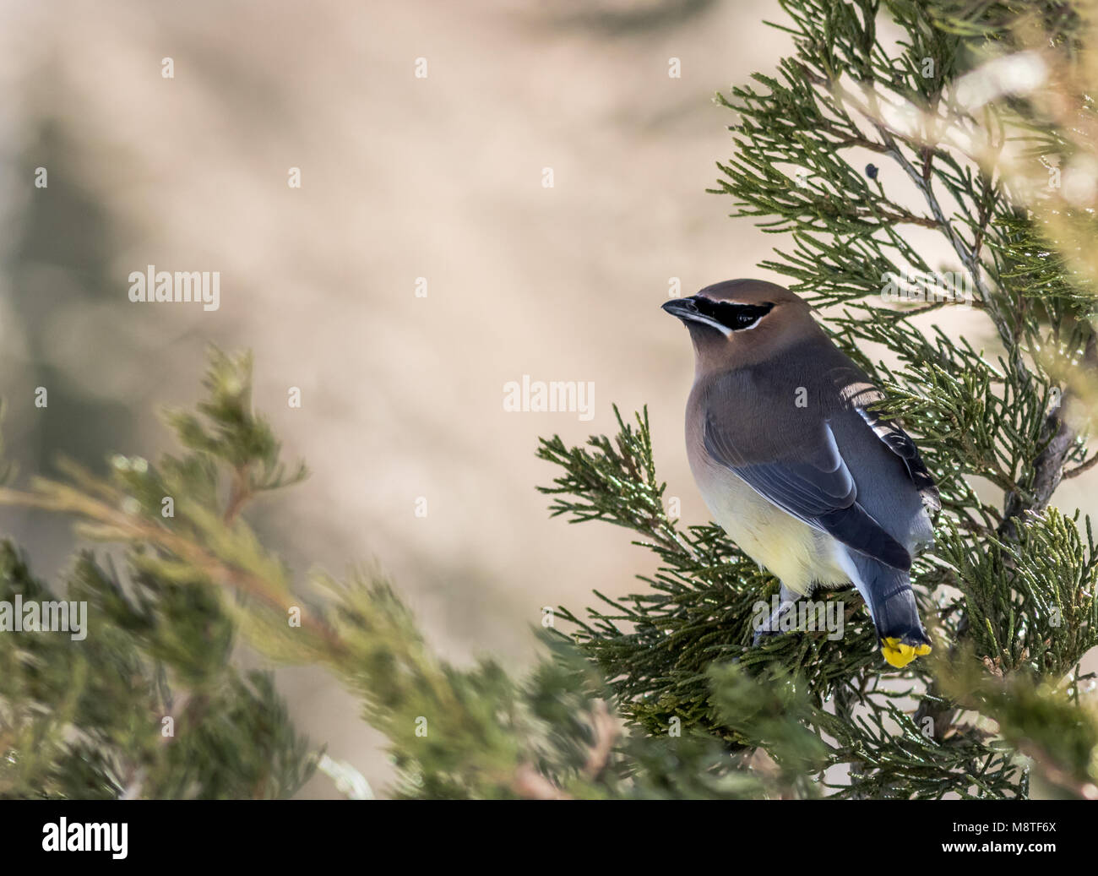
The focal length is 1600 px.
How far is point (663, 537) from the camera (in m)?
0.48
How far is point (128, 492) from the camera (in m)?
0.31
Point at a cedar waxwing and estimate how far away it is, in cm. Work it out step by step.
Location: (805, 458)
Edge pixels: (706, 286), (917, 655)
Apparent span = √((917 − 706)² + (655 − 286)²) = 425 px
Actual span ≈ 13.8 cm
Distance = focal length × actual span / apparent span = 1600 × 13.8 / 425 = 52.0 cm
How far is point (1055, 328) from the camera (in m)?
0.45
